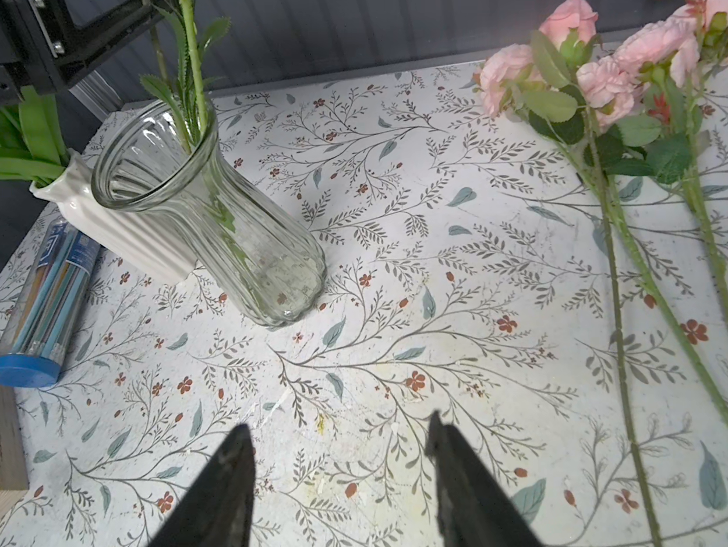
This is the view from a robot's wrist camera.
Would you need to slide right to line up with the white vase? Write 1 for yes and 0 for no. 0
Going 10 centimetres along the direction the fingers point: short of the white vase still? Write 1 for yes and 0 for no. 1
